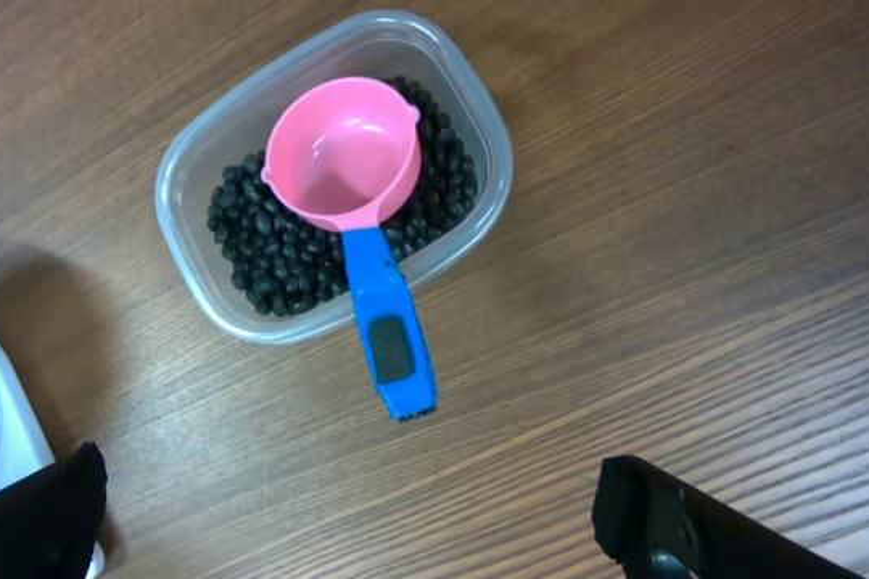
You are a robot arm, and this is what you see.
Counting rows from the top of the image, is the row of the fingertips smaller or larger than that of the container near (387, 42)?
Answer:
Larger
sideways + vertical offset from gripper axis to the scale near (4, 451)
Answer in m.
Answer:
Left 0.226 m, then down 0.159 m
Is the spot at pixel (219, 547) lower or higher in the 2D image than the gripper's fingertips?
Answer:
Lower
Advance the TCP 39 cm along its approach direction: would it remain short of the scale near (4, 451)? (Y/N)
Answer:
N
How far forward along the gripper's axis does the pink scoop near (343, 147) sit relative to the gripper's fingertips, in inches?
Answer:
7.7 in
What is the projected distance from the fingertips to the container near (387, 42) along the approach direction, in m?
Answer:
0.190 m
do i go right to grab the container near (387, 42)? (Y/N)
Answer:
Y
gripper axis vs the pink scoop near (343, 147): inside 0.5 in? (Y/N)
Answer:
N
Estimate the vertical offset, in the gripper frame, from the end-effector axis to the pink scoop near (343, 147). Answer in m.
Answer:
Up 0.027 m
